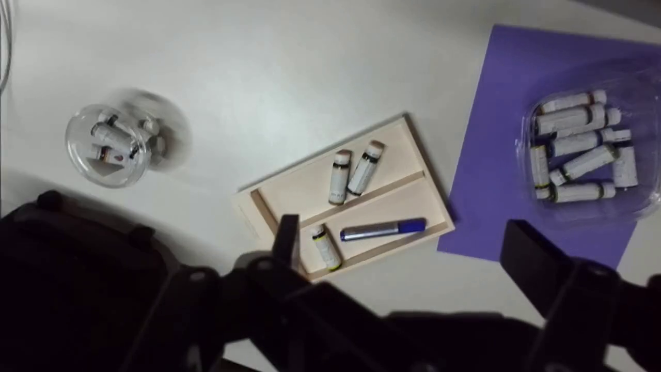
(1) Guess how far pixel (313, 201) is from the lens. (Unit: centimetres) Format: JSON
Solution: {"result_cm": 58.2}
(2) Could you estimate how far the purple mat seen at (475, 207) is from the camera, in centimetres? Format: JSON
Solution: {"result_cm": 55.6}
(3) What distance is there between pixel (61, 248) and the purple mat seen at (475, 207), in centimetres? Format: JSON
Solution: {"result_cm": 62.4}
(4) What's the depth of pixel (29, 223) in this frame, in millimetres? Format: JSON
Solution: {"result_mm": 578}
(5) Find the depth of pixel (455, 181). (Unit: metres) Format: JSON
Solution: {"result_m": 0.548}
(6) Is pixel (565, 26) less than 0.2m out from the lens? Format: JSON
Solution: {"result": false}
